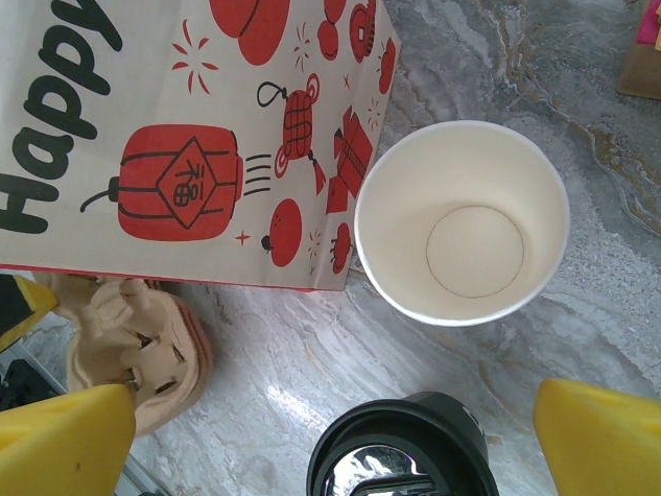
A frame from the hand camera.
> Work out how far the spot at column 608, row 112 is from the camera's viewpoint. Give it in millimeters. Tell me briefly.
Looks like 265 mm.
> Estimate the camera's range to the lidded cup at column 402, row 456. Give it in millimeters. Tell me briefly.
Close to 171 mm.
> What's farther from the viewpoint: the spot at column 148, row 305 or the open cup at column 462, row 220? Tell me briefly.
Probably the spot at column 148, row 305.
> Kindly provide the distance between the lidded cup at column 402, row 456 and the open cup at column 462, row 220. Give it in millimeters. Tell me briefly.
Around 158 mm, point to point.
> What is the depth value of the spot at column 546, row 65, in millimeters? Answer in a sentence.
I'd say 285 mm.
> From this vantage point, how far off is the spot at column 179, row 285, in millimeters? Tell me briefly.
Depth: 397 mm.
